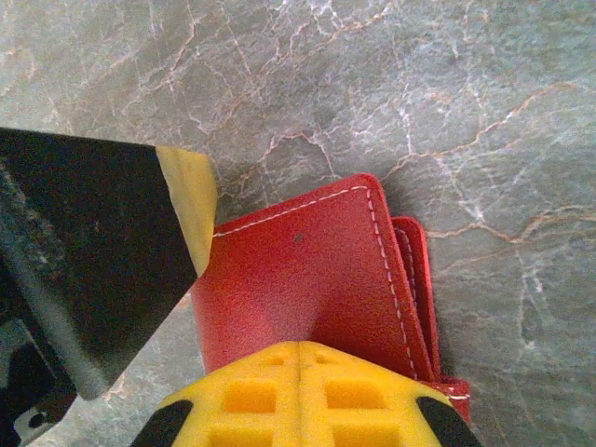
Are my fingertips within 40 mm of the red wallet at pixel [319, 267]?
Yes.
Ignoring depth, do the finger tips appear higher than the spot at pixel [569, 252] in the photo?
No.
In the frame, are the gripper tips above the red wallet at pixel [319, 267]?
No.
